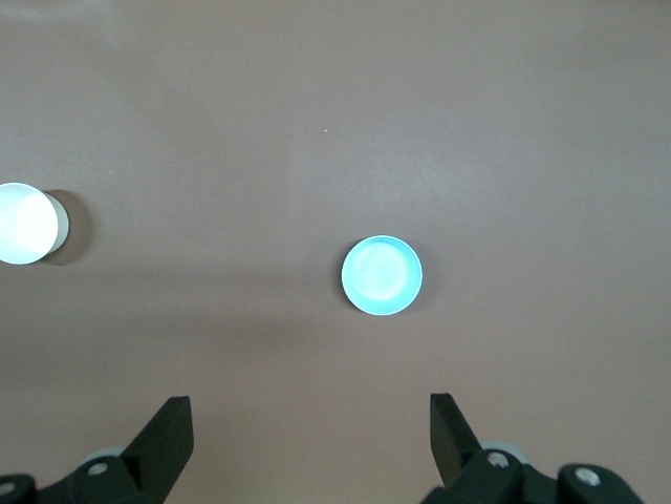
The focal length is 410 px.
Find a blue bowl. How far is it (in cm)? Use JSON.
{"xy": [382, 275], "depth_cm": 64.3}
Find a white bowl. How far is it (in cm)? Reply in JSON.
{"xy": [26, 222], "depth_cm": 61.5}
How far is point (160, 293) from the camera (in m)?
0.655
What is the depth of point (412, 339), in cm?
66.0
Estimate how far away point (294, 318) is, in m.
0.658
